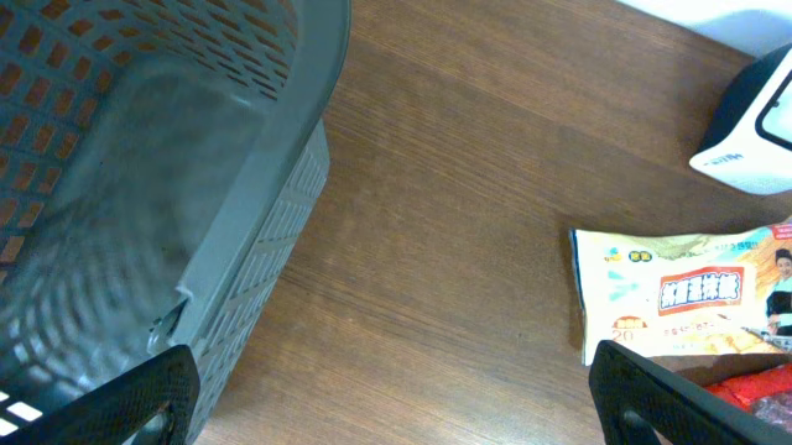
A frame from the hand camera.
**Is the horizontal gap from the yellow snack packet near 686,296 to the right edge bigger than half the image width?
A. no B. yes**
A. no

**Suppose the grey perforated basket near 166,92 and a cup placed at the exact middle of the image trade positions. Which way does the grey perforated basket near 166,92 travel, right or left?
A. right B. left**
A. right

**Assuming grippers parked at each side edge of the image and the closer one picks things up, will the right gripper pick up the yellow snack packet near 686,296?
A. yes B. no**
A. yes

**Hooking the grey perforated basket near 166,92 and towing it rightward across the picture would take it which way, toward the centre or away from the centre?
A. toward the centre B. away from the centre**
A. toward the centre

